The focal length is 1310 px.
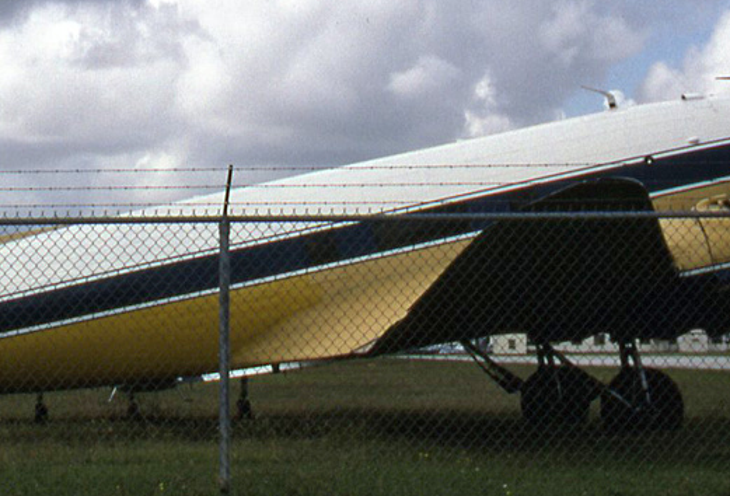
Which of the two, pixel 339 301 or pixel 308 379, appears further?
pixel 308 379

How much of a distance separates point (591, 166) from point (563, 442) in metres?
3.98

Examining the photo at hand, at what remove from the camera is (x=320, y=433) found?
18.3 meters

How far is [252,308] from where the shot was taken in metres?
17.7

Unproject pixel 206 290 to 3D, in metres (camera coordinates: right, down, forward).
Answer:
(-2.10, 0.57, 17.29)

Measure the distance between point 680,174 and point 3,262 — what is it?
358 inches

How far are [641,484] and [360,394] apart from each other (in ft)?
61.5

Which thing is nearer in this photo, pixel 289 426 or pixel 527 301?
pixel 527 301

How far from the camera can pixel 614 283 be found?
1572cm

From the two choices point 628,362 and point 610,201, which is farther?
point 628,362

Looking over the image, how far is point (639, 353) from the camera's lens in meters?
16.6

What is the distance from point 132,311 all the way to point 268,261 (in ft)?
6.35

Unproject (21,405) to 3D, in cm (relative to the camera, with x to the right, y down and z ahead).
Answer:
(-762, 350, 2851)

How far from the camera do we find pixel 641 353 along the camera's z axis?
1765 cm

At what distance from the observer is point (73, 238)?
17.3 metres

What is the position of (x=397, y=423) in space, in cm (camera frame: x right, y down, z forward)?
(48, 262, 1948)

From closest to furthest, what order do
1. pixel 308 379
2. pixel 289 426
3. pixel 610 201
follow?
pixel 610 201
pixel 289 426
pixel 308 379

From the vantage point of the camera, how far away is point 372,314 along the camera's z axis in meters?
17.5

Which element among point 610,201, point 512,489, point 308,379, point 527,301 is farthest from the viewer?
point 308,379

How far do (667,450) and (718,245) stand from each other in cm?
261

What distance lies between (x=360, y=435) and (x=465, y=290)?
2879 millimetres

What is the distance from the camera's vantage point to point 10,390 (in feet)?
57.2

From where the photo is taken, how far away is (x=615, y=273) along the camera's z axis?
50.9ft
